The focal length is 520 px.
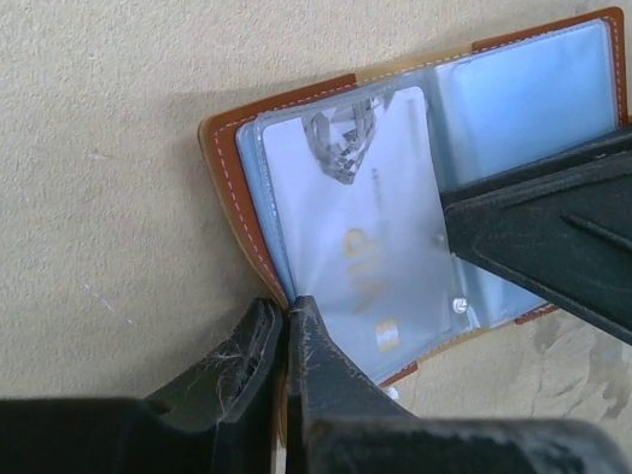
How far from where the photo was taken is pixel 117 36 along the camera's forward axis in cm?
12.8

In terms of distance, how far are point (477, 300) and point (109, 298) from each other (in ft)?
0.378

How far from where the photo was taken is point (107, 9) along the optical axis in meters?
0.125

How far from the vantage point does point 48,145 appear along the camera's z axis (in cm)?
12.4

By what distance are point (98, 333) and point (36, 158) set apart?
0.155ft

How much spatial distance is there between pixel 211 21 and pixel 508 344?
0.164 metres

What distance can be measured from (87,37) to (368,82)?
0.076 m

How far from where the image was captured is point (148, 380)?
0.145 metres

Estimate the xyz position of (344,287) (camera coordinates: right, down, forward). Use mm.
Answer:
(8, 15, 152)

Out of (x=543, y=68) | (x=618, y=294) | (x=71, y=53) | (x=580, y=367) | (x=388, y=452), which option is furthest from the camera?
(x=580, y=367)

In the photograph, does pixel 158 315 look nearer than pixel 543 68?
Yes

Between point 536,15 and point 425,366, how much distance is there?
13.7 centimetres

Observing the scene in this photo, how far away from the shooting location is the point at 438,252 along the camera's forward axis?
0.165 metres

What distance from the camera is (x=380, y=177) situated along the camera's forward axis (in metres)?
0.150

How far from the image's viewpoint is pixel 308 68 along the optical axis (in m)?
0.152

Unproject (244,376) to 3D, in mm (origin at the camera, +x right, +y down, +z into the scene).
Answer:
(-12, 23, 87)

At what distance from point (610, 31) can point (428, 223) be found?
9.4cm

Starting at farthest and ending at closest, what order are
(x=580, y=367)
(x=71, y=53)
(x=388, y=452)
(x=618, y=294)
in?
1. (x=580, y=367)
2. (x=618, y=294)
3. (x=71, y=53)
4. (x=388, y=452)

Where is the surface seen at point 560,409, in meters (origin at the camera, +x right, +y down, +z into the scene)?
(0.109, 0.077, 0.233)

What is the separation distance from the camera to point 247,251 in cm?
13.9

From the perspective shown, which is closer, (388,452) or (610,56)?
(388,452)

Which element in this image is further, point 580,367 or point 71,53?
point 580,367

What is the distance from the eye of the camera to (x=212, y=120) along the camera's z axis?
133 mm
